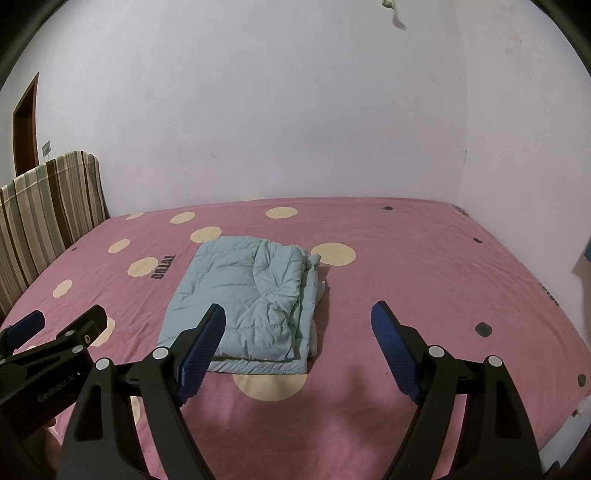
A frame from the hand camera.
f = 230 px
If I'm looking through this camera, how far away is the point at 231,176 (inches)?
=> Measured from the camera, the point at 231,176 is 33.6in away.
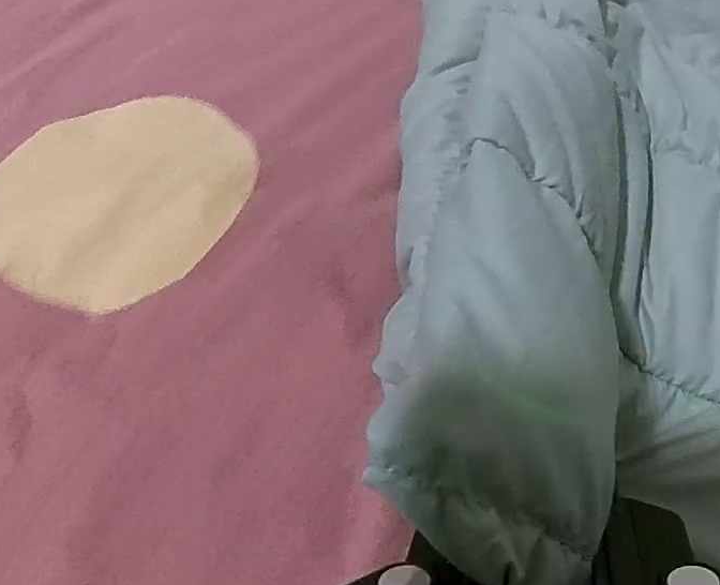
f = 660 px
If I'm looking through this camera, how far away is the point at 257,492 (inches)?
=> Measured from the camera, the point at 257,492 is 6.0in away.
